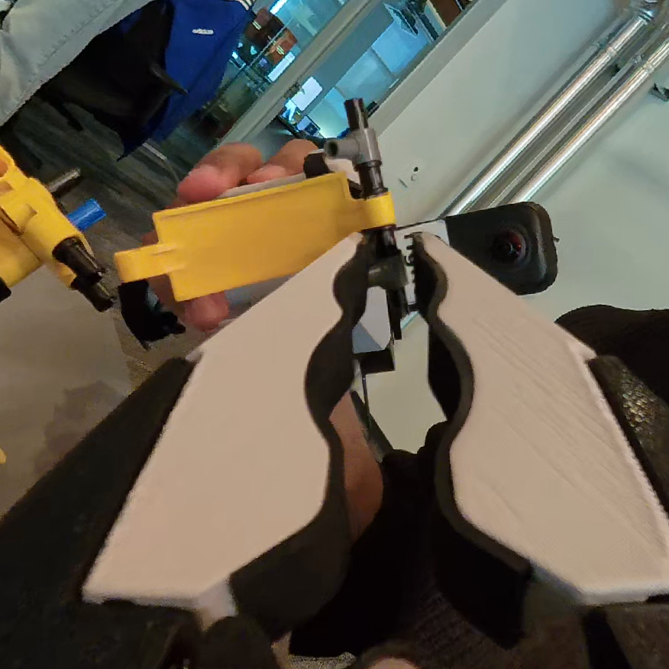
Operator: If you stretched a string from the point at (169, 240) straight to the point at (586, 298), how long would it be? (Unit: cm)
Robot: 268.1 cm
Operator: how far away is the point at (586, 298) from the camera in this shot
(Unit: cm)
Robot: 257.7 cm
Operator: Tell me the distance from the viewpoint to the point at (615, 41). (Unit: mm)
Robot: 2771 mm
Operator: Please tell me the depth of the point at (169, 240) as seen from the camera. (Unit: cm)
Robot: 16.1 cm
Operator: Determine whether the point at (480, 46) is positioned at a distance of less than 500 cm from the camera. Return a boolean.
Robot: true
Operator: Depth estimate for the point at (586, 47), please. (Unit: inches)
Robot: 118.6 in
